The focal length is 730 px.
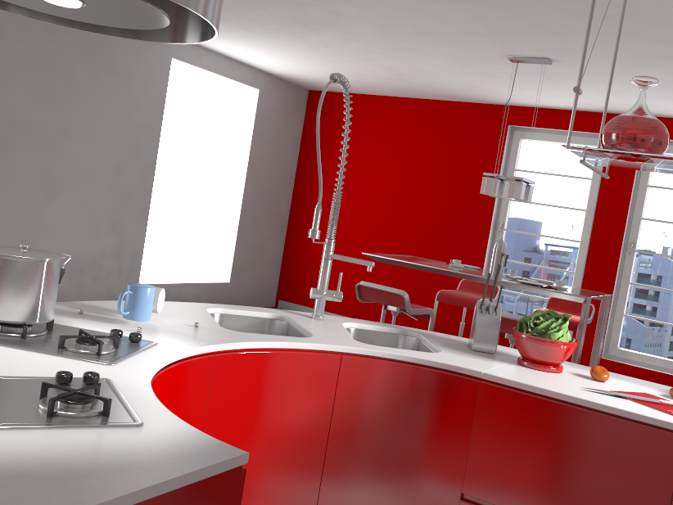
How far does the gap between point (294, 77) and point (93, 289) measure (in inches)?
123

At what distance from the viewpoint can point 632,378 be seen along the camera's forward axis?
102 inches

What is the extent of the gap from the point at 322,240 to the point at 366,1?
4.17 metres

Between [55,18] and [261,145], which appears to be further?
[261,145]

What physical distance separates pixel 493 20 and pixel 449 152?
126 inches

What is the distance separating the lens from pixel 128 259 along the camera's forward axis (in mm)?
6673

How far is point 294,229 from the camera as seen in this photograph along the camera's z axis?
339 inches

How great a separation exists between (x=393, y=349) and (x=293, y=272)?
6230 millimetres

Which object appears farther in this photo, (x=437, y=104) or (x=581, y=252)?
(x=437, y=104)

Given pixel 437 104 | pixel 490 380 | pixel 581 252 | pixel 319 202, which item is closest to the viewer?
pixel 490 380

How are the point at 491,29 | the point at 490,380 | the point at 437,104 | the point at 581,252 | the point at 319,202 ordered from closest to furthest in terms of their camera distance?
the point at 490,380
the point at 319,202
the point at 491,29
the point at 581,252
the point at 437,104

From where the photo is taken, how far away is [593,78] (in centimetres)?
548

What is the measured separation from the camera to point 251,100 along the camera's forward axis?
7.86m

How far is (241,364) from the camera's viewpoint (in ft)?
7.14

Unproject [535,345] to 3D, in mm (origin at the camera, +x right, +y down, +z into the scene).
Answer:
(674, 316, 2427)

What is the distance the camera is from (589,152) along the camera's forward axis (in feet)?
7.57

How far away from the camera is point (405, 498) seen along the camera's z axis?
93.6 inches

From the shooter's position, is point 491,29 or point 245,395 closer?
point 245,395

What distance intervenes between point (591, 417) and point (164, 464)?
1395 mm

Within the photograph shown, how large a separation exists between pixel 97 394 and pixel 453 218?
21.0 feet

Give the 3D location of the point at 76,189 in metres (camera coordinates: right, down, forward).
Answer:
(-2.13, -0.52, 6.07)

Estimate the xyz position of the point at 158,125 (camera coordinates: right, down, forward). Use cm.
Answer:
(-162, -116, 670)

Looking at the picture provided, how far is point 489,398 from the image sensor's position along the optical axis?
2.26m
